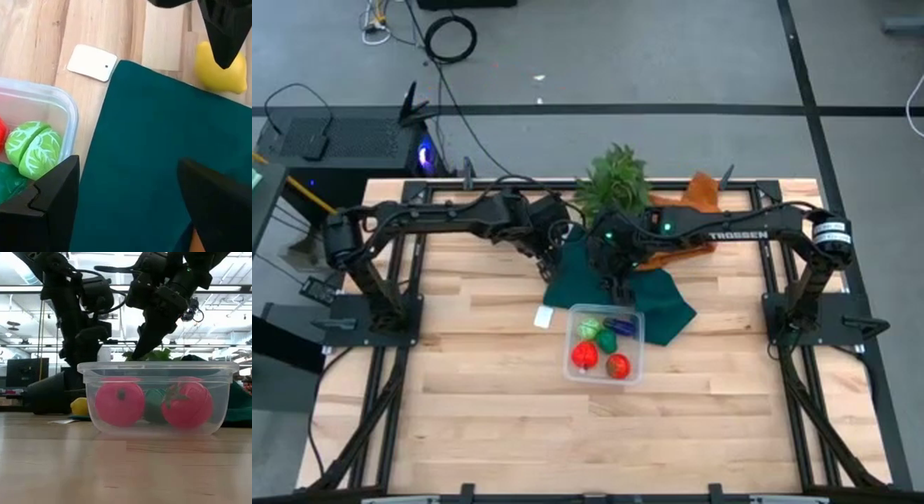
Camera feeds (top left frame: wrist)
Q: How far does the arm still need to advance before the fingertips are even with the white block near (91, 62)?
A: about 17.1cm
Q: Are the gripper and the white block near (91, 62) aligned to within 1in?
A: no
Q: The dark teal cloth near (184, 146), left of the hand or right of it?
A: right
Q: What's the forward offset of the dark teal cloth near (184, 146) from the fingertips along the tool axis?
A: about 10.9cm
